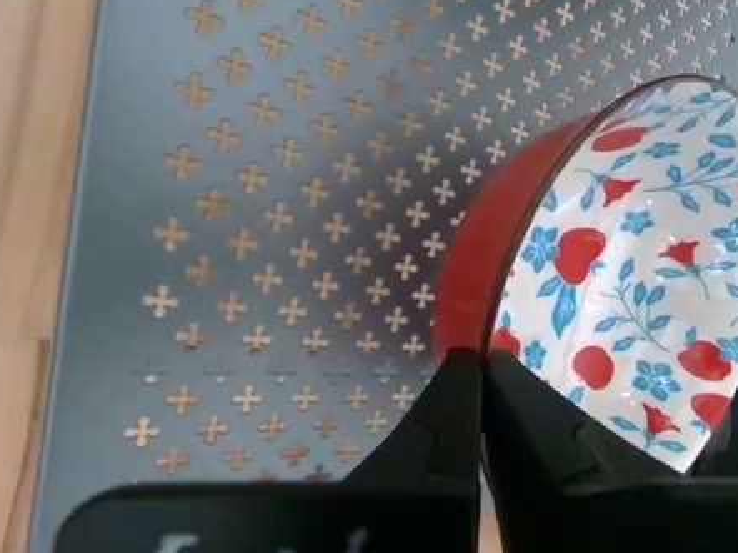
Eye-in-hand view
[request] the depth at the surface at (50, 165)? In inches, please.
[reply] 9.8 inches
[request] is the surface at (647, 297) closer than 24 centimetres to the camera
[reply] Yes
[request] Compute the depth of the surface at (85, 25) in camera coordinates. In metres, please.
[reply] 0.244 metres
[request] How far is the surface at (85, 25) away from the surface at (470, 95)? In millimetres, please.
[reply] 180 millimetres
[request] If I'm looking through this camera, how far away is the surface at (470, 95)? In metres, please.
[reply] 0.159 metres
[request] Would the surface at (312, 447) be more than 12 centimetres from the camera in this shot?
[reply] Yes
